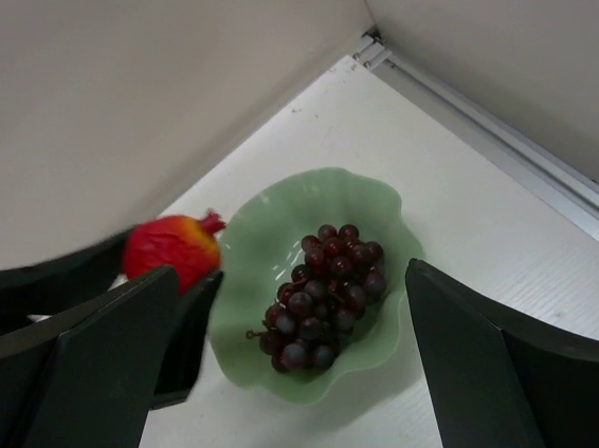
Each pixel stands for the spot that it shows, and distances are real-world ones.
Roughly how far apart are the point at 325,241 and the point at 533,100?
238 mm

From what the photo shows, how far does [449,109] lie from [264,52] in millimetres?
261

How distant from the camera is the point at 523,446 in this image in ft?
0.233

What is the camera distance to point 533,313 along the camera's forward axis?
13.19 inches

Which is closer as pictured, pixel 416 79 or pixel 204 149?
pixel 416 79

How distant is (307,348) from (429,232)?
0.546ft

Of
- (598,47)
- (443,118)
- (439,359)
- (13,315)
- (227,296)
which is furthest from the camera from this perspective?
(443,118)

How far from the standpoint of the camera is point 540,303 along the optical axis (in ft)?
1.102

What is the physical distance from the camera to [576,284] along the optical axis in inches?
12.97

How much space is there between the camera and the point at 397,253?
14.42 inches

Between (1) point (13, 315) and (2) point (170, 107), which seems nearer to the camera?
(1) point (13, 315)

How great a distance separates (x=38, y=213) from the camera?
0.583 metres

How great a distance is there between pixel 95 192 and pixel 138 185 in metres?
0.059

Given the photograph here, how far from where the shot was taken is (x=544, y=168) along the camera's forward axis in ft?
1.320

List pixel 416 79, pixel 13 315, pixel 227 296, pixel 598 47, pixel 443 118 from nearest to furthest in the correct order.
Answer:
pixel 13 315
pixel 598 47
pixel 227 296
pixel 443 118
pixel 416 79

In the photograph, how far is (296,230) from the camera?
1.507ft

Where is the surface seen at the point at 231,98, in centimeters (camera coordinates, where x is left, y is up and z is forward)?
(9.8, 18.0, 59.5)

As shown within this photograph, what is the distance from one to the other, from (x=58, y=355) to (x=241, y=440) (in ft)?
1.241

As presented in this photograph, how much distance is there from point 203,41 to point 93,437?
521mm

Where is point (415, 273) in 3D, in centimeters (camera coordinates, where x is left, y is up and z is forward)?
(-3.8, -1.6, 13.7)

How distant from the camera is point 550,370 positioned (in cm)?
6.1

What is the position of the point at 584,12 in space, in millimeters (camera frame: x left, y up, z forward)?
(-193, 144, 275)

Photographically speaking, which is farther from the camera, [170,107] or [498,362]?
[170,107]
